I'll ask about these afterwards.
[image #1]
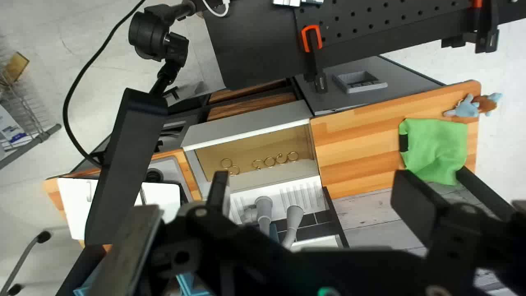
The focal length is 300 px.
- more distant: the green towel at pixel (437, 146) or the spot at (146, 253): The green towel at pixel (437, 146).
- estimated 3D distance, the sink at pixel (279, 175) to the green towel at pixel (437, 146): 43.4 centimeters.
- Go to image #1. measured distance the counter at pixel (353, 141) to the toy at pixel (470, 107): 28.3 centimeters.
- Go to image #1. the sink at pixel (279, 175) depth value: 87.8 centimeters.
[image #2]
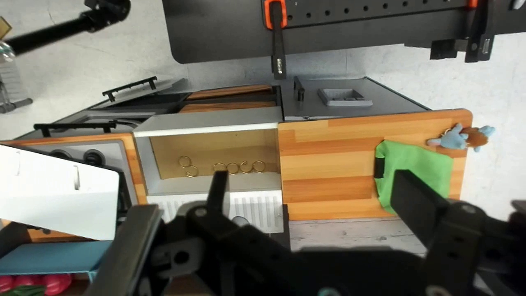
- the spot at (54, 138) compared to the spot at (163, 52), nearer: The spot at (54, 138).
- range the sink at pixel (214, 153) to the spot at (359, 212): 40.1 centimeters.
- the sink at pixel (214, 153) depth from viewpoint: 79.3 centimeters.
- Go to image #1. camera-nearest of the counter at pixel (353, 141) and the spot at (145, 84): The counter at pixel (353, 141).
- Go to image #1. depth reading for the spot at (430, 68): 134.9 centimeters.
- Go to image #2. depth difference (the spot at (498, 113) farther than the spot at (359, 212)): 52.9 centimeters.
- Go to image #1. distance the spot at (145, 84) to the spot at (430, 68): 127.1 centimeters.
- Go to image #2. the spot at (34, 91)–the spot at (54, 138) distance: 79.9 centimeters.
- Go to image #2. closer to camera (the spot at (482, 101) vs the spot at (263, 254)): The spot at (263, 254).
